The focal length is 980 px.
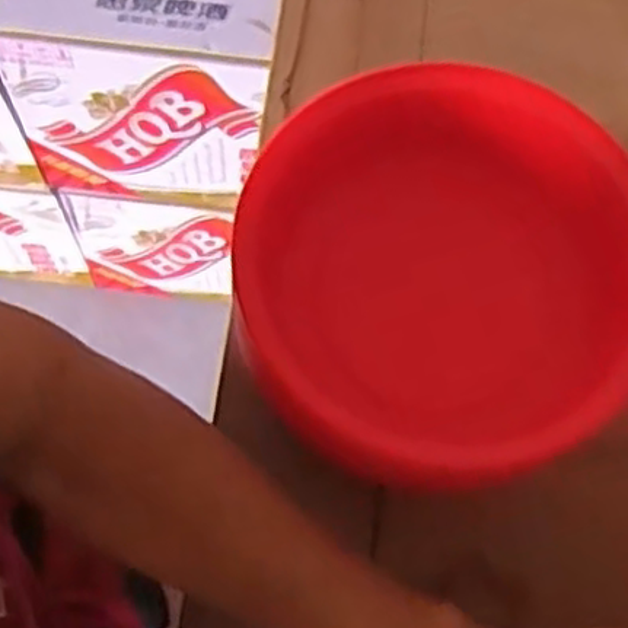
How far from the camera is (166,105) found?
913 mm

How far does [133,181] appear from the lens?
3.503 ft

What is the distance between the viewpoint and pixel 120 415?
355 mm

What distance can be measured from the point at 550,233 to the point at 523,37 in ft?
0.56

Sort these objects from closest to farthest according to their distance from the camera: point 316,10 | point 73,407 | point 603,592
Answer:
point 73,407
point 603,592
point 316,10

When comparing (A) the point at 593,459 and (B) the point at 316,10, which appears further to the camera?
(B) the point at 316,10

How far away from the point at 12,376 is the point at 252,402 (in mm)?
118

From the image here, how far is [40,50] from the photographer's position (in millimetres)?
851

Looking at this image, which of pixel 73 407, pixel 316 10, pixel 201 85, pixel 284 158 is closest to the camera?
pixel 73 407

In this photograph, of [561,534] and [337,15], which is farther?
[337,15]

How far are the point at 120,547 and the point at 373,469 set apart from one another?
0.10m

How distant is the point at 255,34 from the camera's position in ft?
2.73

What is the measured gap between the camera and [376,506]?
458mm

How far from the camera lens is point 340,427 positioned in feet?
1.20

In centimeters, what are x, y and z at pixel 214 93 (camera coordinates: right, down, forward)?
(-9.0, -19.9, 87.8)

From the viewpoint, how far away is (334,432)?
1.207 ft

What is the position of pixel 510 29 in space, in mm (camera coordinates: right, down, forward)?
(109, -158, 547)

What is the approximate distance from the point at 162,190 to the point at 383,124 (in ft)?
2.28

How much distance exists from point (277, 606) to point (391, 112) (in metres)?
0.21

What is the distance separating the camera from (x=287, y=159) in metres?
0.40

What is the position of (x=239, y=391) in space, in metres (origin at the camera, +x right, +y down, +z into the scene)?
(-0.034, 0.035, 0.438)

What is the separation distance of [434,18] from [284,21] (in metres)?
0.09

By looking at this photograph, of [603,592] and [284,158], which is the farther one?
[603,592]
